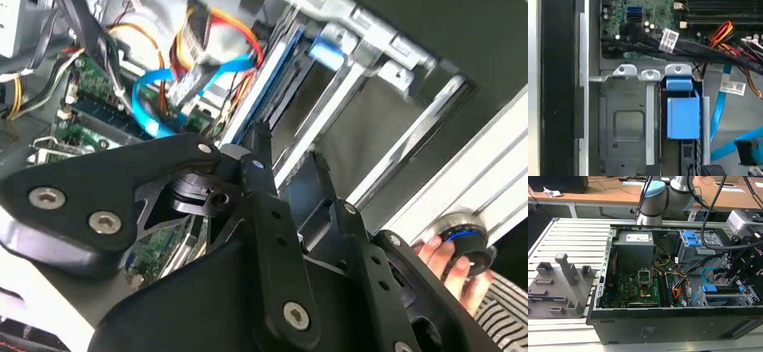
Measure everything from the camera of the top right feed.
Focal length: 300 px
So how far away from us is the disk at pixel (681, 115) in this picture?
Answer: 19.2cm
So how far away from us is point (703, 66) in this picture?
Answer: 28.0cm
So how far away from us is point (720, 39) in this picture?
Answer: 26.2cm
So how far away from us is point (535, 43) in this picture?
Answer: 35.4cm
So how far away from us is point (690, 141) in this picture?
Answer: 19.7cm
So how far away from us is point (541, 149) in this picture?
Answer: 18.0cm
